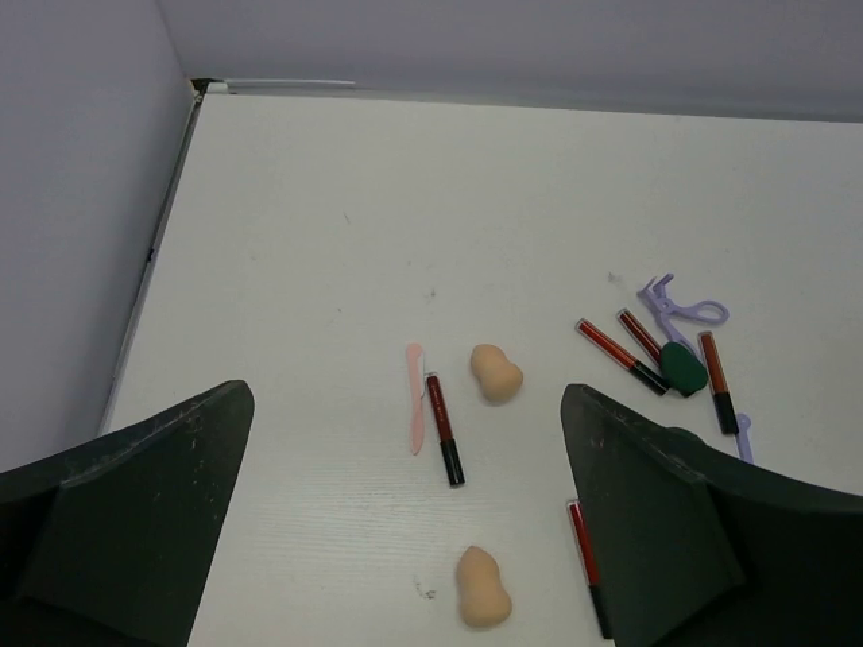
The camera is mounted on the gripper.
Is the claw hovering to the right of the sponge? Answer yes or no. no
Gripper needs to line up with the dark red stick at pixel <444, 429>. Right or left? right
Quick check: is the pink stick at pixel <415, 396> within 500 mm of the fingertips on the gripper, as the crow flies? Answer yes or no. yes
